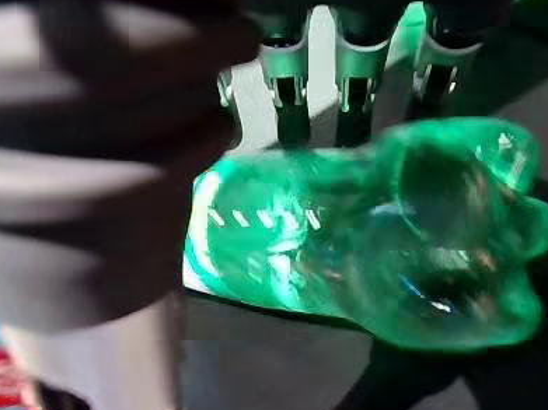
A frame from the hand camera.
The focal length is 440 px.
<question>In the actual world, the spot at (178, 358) is how far from the spot at (105, 144) (millimeters)? A rough figure will do. Reply in plain English.</question>
<answer>The direct distance between the spot at (178, 358) and the spot at (105, 144) works out to 42 mm.</answer>
<question>Which one is more distant from the lens: the spot at (196, 165) or the spot at (327, 396)? Reply in plain English.</question>
<answer>Comparing how far the spot at (196, 165) and the spot at (327, 396) are from the camera, the farther is the spot at (327, 396).</answer>
<question>So how far away from us is the spot at (107, 142) in this picture (millimeters)? A rough figure will do. Reply in plain English.</question>
<answer>Seen from the camera, the spot at (107, 142) lies at a depth of 52 mm.</answer>
